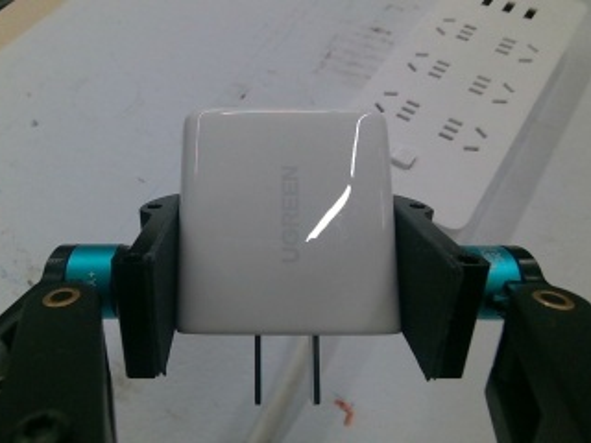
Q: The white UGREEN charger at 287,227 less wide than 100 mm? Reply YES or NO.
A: YES.
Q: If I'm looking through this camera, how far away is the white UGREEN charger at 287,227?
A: 9.5 cm.
